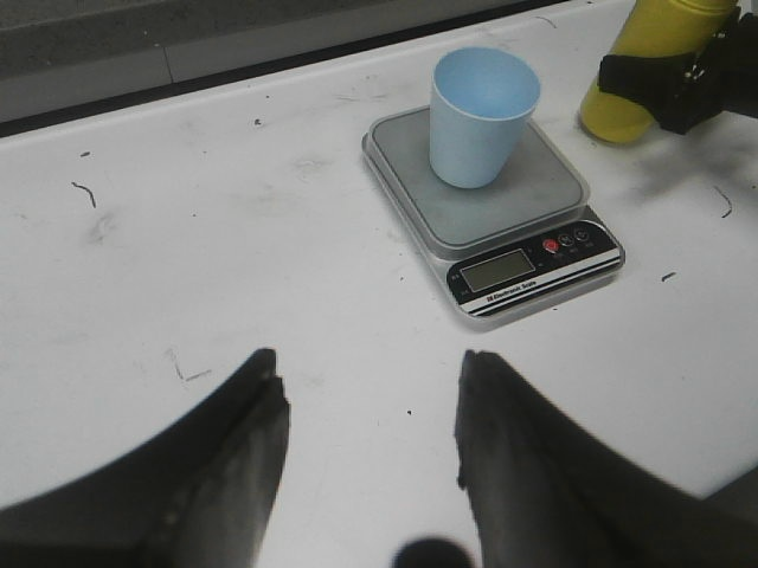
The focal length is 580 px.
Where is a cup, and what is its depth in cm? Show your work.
Location: (486, 89)
Endpoints: (485, 47), (485, 185)
Size in the image = 185 - 47 = 138 px
Physical size ≈ 9.8 cm
Depth = focal length · physical size / size in the image = 580 · 9.8 / 138 = 41.2 cm
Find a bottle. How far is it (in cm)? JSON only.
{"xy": [661, 28], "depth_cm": 44.0}
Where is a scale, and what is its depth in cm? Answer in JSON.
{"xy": [516, 245], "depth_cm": 44.3}
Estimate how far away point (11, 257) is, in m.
0.43
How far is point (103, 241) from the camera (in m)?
0.45
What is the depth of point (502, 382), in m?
0.10
